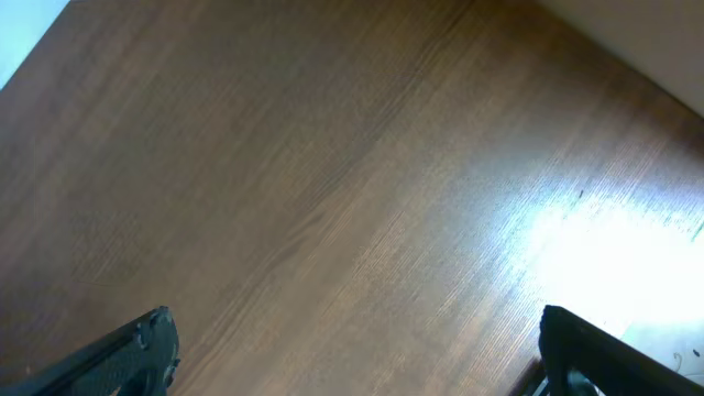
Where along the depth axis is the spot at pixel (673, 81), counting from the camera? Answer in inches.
16.4 in or so.

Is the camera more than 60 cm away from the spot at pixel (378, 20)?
No.

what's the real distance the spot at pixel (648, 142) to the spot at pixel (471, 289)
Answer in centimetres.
28.2 cm or so.

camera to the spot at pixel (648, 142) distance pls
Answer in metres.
Around 0.432 m.

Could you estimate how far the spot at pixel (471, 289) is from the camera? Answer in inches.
16.9 in from the camera.

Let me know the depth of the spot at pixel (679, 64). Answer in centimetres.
Roughly 39.4 cm from the viewpoint.

